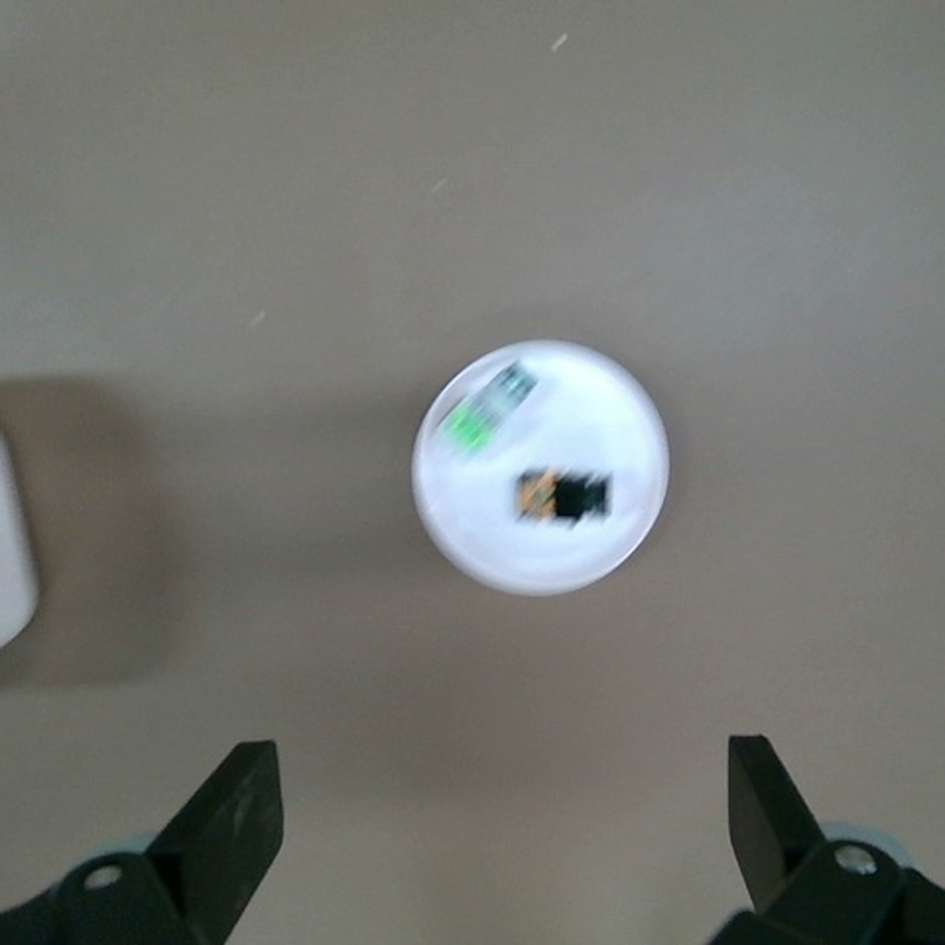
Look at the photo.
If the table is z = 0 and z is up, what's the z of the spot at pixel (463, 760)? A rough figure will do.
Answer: approx. 0 cm
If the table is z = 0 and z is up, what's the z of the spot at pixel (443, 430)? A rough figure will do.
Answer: approx. 2 cm
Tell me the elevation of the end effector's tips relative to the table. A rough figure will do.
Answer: approx. 42 cm
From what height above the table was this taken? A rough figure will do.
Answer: approx. 57 cm
